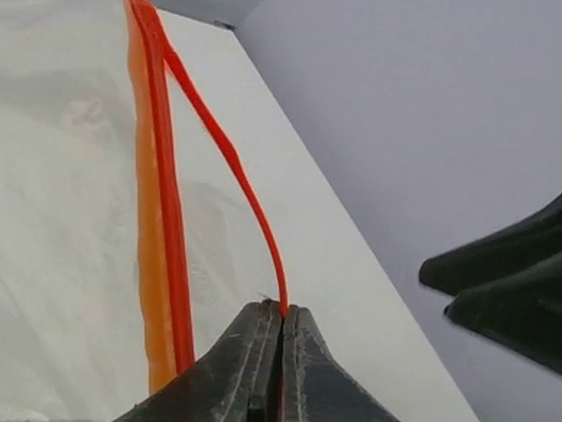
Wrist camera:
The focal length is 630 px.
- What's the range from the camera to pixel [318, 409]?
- approx. 8.1 cm
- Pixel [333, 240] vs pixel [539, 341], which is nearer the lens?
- pixel [539, 341]
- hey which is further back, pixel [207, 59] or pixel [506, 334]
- pixel [207, 59]
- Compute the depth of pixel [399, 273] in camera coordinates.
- approx. 84.2 cm
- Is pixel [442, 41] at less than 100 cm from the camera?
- yes
